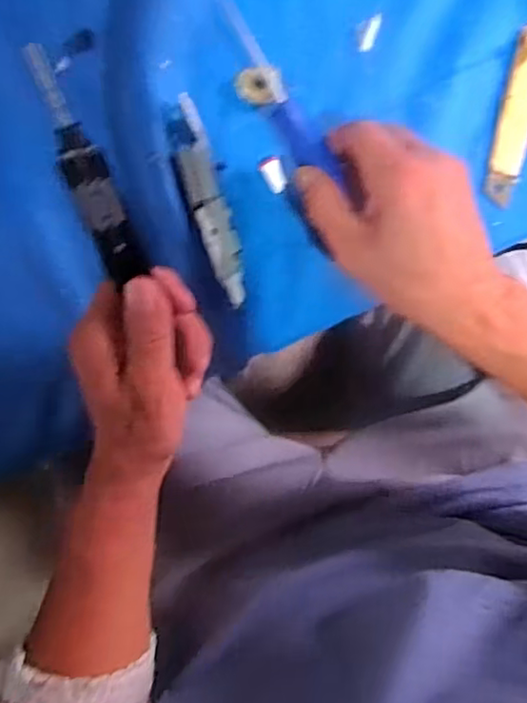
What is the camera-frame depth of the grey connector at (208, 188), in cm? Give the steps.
Edges: (179, 97), (243, 303)
Actual size across the line of sight ~ 13.2 cm
Apparent size = sqrt((243 - 179)**2 + (303 - 97)**2) = 216 px
Focal length ~ 640 px
Distance from the camera = focal length * actual size / apparent size = 640 * 13.2 / 216 = 39.1 cm
